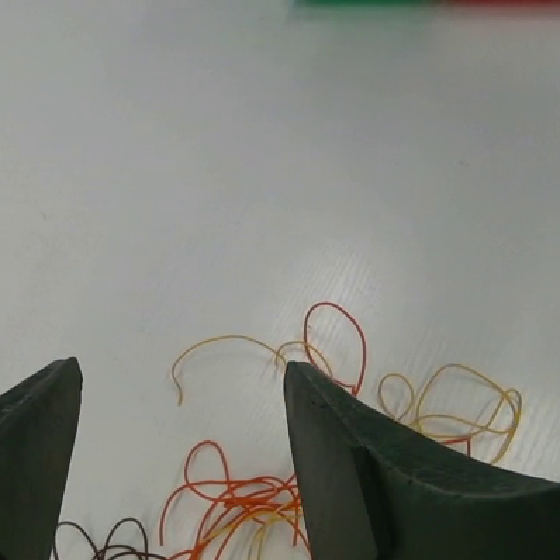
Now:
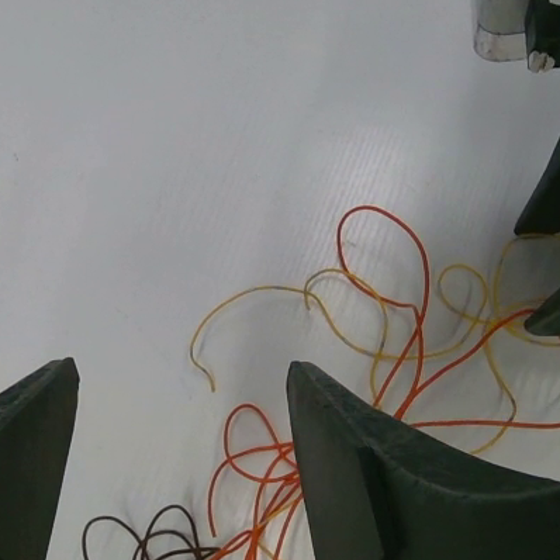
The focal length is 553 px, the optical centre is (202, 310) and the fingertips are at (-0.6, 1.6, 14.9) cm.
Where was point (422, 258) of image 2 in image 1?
[363, 349]
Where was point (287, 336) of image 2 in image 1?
[255, 387]
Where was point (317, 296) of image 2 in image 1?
[285, 358]
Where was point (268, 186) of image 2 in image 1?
[250, 270]
